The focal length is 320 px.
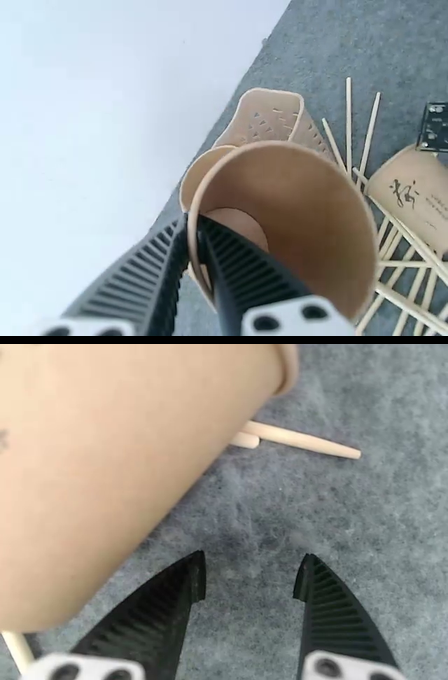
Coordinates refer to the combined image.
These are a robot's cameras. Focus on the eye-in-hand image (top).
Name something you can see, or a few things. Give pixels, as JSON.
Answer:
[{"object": "beige basket", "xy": [273, 118]}, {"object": "brown paper cup", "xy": [280, 224]}]

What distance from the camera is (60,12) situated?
0.333 meters

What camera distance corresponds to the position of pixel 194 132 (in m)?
0.519

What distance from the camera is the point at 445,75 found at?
357 millimetres

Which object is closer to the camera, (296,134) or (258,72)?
(296,134)

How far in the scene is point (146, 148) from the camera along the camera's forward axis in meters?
0.484

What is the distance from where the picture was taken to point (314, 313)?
0.077 meters

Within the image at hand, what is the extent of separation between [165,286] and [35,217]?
0.418 meters

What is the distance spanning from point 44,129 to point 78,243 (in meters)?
0.196

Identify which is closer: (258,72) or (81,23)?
(81,23)

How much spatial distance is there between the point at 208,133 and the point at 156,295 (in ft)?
1.493

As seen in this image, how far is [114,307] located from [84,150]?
15.06 inches

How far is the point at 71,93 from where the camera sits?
38.2 centimetres

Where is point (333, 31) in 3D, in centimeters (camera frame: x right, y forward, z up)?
(16.5, 44.3, 18.2)

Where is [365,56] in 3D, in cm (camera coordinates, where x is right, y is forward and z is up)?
(19.1, 40.9, 13.6)

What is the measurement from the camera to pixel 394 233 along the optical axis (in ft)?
1.049

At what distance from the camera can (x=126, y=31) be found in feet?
1.267

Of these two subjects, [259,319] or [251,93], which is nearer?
[259,319]
